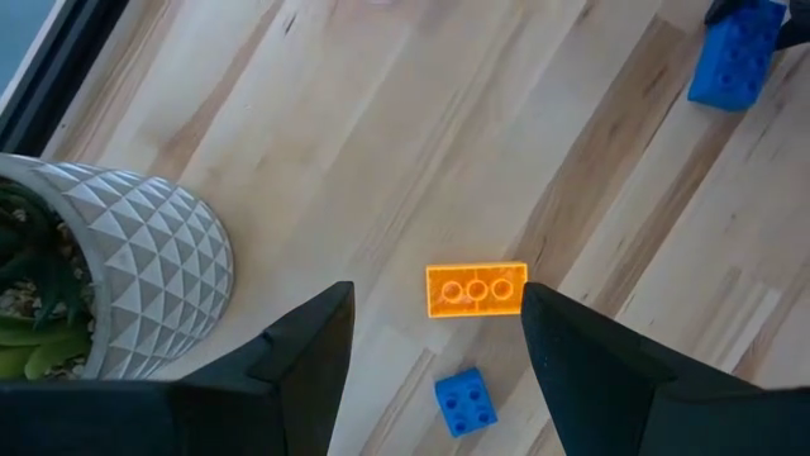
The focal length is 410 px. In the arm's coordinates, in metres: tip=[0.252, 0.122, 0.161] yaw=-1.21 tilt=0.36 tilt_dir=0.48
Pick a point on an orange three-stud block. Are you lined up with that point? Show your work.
Orange three-stud block: at (476, 290)
Spot straight below the gripper: (435, 264)
Error right in the image ≈ 0.026 m
Error up in the image ≈ -0.016 m
Image right, in the arm's axes = (cos(yaw), sin(yaw)) = (cos(-1.21), sin(-1.21)) = (0.353, -0.936)
Image up, in the arm's axes = (-sin(yaw), cos(yaw)) = (0.936, 0.353)
Move = error right · image right + error up · image up = 0.026 · (0.353, -0.936) + (-0.016) · (0.936, 0.353) = (-0.006, -0.030) m
New position = tip + move = (0.252, 0.122) + (-0.006, -0.030) = (0.246, 0.092) m
Distance to move = √((-0.006)² + (-0.030)²) = 0.031 m
Lined up (within 0.02 m)? 0.031 ≥ 0.02, so no
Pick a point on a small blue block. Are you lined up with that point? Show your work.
Small blue block: at (465, 402)
Spot straight below the gripper: (435, 264)
Error right in the image ≈ 0.019 m
Error up in the image ≈ -0.088 m
Image right, in the arm's axes = (cos(yaw), sin(yaw)) = (cos(-1.21), sin(-1.21)) = (0.353, -0.936)
Image up, in the arm's axes = (-sin(yaw), cos(yaw)) = (0.936, 0.353)
Move = error right · image right + error up · image up = 0.019 · (0.353, -0.936) + (-0.088) · (0.936, 0.353) = (-0.076, -0.049) m
New position = tip + move = (0.252, 0.122) + (-0.076, -0.049) = (0.176, 0.073) m
Distance to move = √((-0.076)² + (-0.049)²) = 0.090 m
Lined up (within 0.02 m)? 0.090 ≥ 0.02, so no
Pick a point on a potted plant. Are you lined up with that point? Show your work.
Potted plant: at (101, 272)
Spot straight below the gripper: (435, 264)
Error right in the image ≈ -0.136 m
Error up in the image ≈ 0.003 m
Image right, in the arm's axes = (cos(yaw), sin(yaw)) = (cos(-1.21), sin(-1.21)) = (0.353, -0.936)
Image up, in the arm's axes = (-sin(yaw), cos(yaw)) = (0.936, 0.353)
Move = error right · image right + error up · image up = -0.136 · (0.353, -0.936) + 0.003 · (0.936, 0.353) = (-0.045, 0.128) m
New position = tip + move = (0.252, 0.122) + (-0.045, 0.128) = (0.207, 0.250) m
Distance to move = √((-0.045)² + 0.128²) = 0.136 m
Lined up (within 0.02 m)? 0.136 ≥ 0.02, so no
